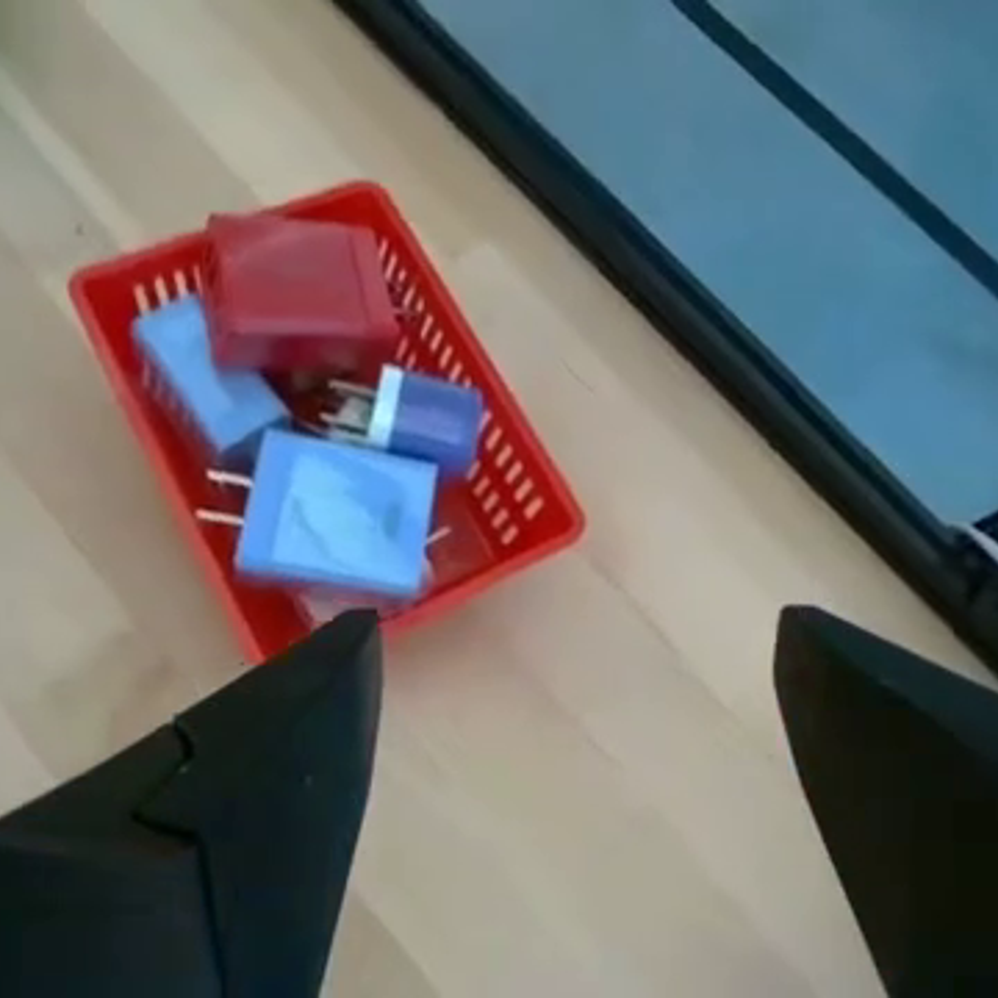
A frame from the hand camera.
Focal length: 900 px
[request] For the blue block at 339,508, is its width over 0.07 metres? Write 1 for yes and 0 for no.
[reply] 0
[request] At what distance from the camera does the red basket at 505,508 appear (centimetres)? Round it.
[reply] 33 centimetres.
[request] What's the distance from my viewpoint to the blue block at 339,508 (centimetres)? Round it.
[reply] 28 centimetres.
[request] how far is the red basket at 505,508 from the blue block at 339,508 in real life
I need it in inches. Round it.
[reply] 3 inches.
